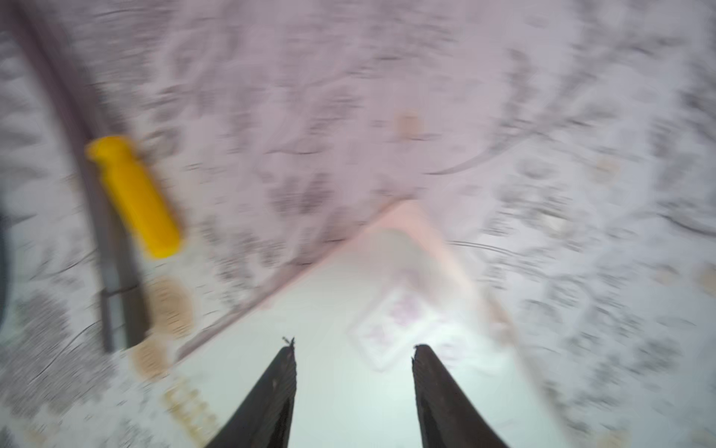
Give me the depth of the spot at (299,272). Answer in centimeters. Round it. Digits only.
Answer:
15
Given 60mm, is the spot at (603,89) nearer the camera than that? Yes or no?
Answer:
no
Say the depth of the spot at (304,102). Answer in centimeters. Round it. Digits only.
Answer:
14
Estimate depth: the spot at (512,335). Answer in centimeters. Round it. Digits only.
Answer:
15
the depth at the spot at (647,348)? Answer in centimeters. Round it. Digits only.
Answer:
14
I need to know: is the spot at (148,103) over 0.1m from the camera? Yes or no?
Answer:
yes
